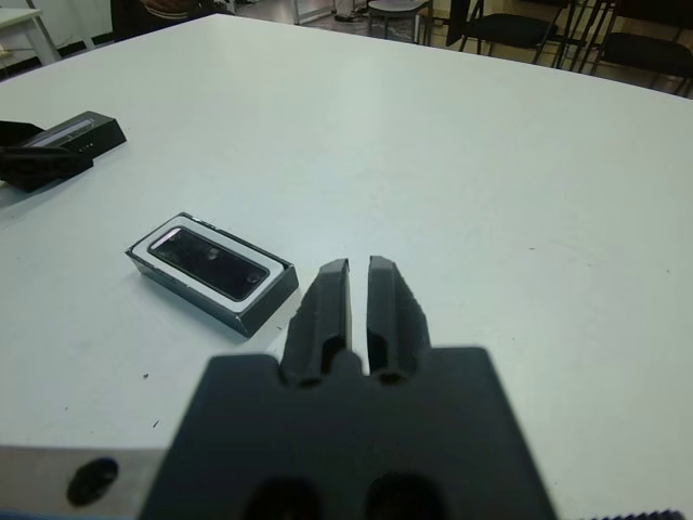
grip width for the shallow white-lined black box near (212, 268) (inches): 2.1
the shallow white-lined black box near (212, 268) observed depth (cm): 20.6
